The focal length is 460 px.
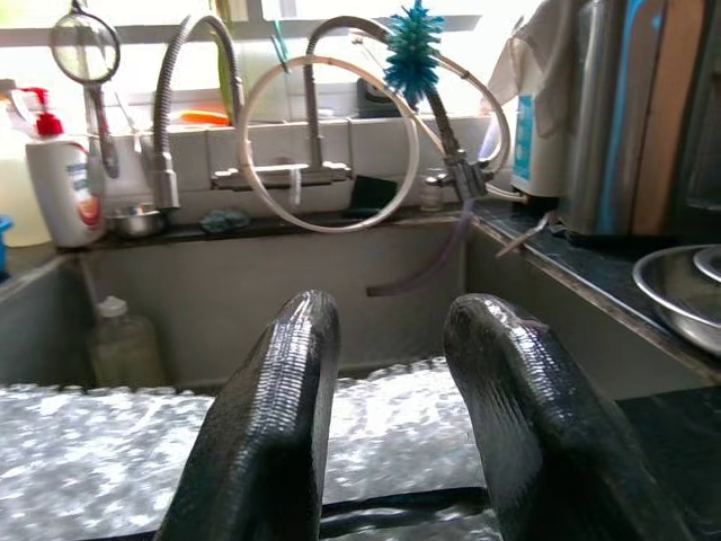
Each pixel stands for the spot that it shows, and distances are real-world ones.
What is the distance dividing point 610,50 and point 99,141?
0.607 metres

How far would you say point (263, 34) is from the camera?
0.614 metres

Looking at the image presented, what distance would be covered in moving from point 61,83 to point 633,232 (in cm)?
70.6

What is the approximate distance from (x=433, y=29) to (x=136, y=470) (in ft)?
1.526

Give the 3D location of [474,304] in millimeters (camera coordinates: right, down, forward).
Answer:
(22, 7, 91)

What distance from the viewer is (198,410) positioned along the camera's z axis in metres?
0.183

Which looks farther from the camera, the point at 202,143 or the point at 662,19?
the point at 202,143

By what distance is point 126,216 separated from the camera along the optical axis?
60.7 centimetres

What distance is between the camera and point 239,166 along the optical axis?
59.9 cm

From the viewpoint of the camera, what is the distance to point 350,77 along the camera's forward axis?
0.681 meters

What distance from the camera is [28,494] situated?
15.3 cm

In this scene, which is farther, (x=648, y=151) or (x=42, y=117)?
(x=42, y=117)

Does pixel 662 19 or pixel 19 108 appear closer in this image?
pixel 662 19

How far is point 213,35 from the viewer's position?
557mm

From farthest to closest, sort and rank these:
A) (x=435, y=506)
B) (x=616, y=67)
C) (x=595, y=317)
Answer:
(x=616, y=67), (x=595, y=317), (x=435, y=506)

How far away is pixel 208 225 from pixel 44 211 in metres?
0.198

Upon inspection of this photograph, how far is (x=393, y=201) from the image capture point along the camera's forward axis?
634mm

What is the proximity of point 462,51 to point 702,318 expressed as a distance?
53.1cm

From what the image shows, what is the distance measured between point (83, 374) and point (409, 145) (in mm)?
533

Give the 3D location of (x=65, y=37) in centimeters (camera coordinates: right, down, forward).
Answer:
(-37.4, -28.8, 56.6)

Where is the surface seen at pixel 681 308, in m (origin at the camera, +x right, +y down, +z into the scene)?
(0.200, 0.026, 0.285)

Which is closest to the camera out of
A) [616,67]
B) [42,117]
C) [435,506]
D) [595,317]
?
[435,506]

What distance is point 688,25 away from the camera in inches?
16.18
